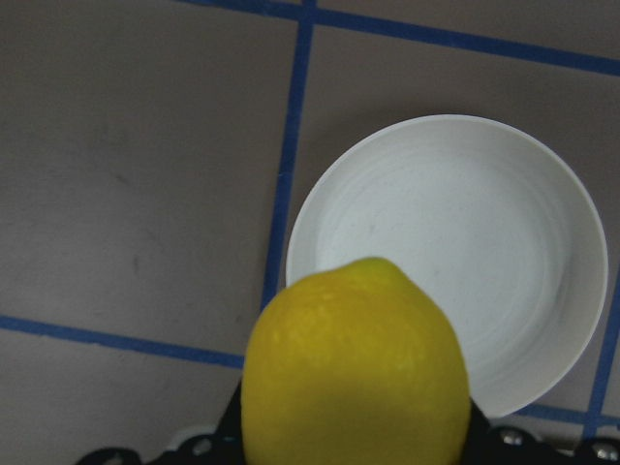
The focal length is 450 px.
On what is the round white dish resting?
On the brownish, blue-lined surface.
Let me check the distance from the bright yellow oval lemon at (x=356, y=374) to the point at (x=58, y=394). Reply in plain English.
Straight-line distance, the bright yellow oval lemon at (x=356, y=374) to the point at (x=58, y=394): 301 mm.
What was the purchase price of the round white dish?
The price of the dish cannot be determined from the photo.
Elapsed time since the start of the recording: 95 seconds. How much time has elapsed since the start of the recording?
The elapsed time is 95 seconds.
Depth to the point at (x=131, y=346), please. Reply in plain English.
From where the picture was taken, the point at (x=131, y=346) is about 317 mm away.
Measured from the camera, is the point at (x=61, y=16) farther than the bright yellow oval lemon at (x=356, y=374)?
Yes.
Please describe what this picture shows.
The picture shows a rounded yellow object close to the camera, partly in front of a round white dish on a brownish surface marked with blue lines, with parts of a dark gripper along the bottom edge.
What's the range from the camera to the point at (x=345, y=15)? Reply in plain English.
The z-distance from the camera to the point at (x=345, y=15) is 288 mm.
